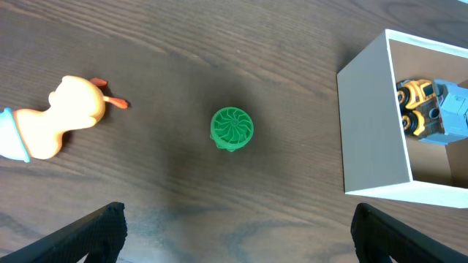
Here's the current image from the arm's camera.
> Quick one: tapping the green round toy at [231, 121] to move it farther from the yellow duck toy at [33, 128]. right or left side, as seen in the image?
left
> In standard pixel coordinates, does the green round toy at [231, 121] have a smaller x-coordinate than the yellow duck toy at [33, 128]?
no
